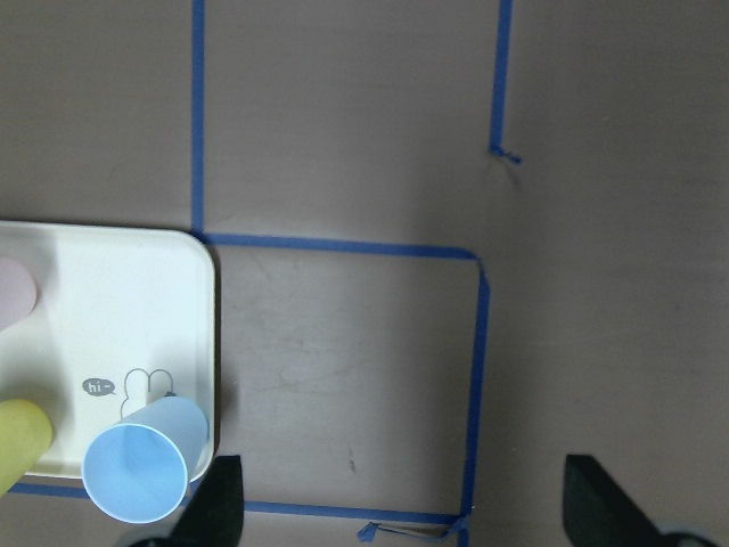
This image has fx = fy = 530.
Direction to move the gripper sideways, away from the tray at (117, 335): right.
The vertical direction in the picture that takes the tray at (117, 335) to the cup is down.
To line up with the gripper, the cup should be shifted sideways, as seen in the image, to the right.
